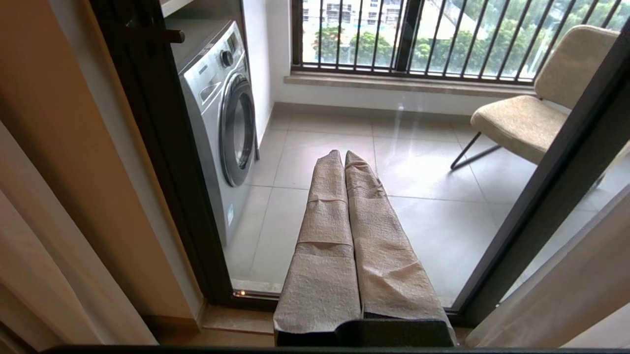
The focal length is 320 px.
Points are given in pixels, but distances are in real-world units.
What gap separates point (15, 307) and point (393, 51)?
6.923 feet

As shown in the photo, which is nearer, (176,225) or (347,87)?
(176,225)

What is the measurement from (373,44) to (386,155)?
72.6 centimetres

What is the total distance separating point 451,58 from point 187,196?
187.7 centimetres

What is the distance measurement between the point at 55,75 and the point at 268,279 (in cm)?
102.3

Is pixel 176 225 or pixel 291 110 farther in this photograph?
pixel 291 110

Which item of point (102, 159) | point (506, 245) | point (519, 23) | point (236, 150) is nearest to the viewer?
point (102, 159)

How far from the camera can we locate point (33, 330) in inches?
34.69

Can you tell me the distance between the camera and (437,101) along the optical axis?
2087mm

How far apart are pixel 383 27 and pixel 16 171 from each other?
6.262ft

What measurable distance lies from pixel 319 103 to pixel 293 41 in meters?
0.42

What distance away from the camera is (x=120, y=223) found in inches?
31.43

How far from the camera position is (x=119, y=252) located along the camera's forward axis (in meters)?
0.88

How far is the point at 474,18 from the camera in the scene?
1841mm

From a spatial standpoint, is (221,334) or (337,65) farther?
(337,65)

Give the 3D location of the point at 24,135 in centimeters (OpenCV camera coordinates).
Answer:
(-57.9, -10.8, 63.2)

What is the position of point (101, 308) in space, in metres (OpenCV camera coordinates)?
(-0.599, 0.334, 0.894)

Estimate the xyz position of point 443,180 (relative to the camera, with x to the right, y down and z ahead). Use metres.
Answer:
(0.710, -0.046, 1.775)

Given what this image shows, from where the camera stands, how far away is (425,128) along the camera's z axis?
2.07 metres

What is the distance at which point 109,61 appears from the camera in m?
0.61

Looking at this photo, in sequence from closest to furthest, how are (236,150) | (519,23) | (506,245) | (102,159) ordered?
(102,159), (506,245), (236,150), (519,23)

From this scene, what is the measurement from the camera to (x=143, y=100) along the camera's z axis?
66.9cm

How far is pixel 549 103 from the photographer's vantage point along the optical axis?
170.2 cm
